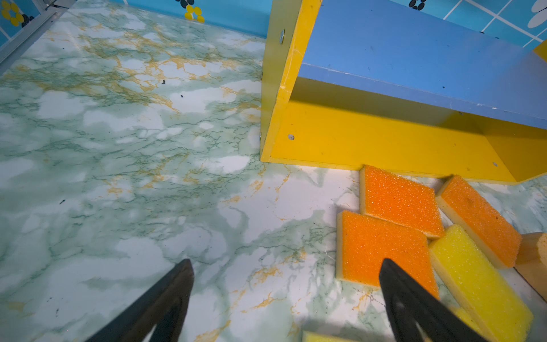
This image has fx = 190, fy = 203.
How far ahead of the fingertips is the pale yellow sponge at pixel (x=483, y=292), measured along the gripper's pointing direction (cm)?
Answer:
7.6 cm
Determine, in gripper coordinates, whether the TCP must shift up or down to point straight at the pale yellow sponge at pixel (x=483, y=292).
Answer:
down
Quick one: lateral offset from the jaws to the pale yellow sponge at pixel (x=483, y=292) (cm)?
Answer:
right: 24.2 cm
